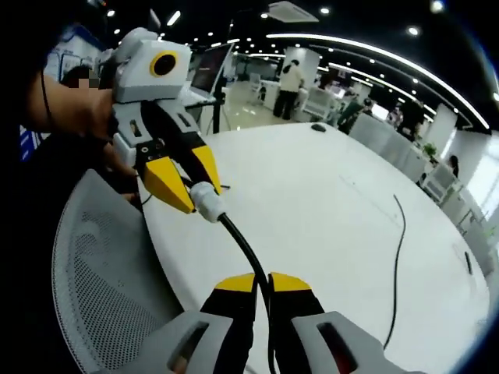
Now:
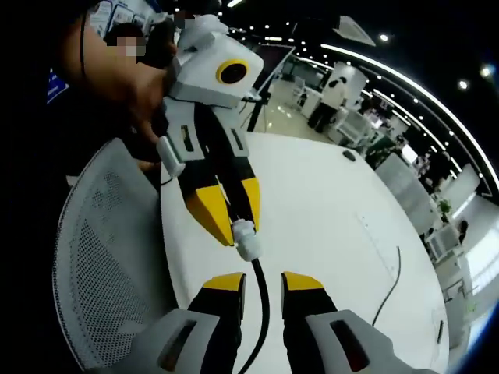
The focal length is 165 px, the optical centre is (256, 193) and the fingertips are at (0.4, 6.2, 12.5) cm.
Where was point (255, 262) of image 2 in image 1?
[223, 219]
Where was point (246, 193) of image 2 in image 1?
[199, 160]
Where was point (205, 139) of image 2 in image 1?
[153, 126]
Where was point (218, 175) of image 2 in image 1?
[170, 158]
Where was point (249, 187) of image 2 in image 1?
[201, 155]
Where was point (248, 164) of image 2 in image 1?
[198, 137]
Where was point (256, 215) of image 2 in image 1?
[215, 179]
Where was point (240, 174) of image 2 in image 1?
[190, 145]
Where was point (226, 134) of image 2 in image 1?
[172, 118]
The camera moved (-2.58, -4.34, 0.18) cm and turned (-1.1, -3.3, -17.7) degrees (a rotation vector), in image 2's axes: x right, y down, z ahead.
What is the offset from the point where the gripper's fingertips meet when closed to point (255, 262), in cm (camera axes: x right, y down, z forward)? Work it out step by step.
Match in image 1: (223, 219)
Lens distortion: small
With the camera's turn undone = (223, 219) rotated by (1.1, 3.3, 17.7) degrees = (227, 206)
Parallax in y = 206 - 262 = -56 px
Pixels from centre = 206 - 193 = 13 px
Depth = (focal length × move down - pixels from centre × move ahead) / parallax = (165 × (-4.34) - 13 × 0.18) / (-56) = (-716.1 - 2.34) / (-56) = -718.44 / (-56) = 12.8 cm
Right of the camera ≈ -0.1 cm
Down from the camera ≈ 5.7 cm
From the fingertips = (right, down, depth) - fingertips = (-0.1, 5.7, 12.8) - (0.4, 6.2, 12.5) = (-0.5, -0.5, 0.3) cm
Is that point where the fingertips would close? yes
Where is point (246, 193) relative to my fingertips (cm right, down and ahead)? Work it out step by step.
Match in image 1: (199, 160)
Lens distortion: small
With the camera's turn undone = (199, 160) rotated by (1.1, 3.3, 17.7) degrees = (222, 143)
Parallax in y = 143 - 193 = -50 px
Pixels from centre = 143 - 193 = -50 px
Depth = (focal length × move down - pixels from centre × move ahead) / parallax = (165 × (-4.34) - (-50) × 0.18) / (-50) = (-716.1 - (-9)) / (-50) = -707.1 / (-50) = 14.1 cm
Right of the camera = (x - centre x) × depth / focal length = (246 - 256) × 14.1 / 165 = -0.9 cm
Down from the camera = (y - centre y) × depth / focal length = (193 - 193) × 14.1 / 165 = 0.0 cm
From the fingertips = (right, down, depth) - fingertips = (-0.9, 0.0, 14.1) - (0.4, 6.2, 12.5) = (-1.3, -6.2, 1.6) cm
Is that point where the fingertips would close? no
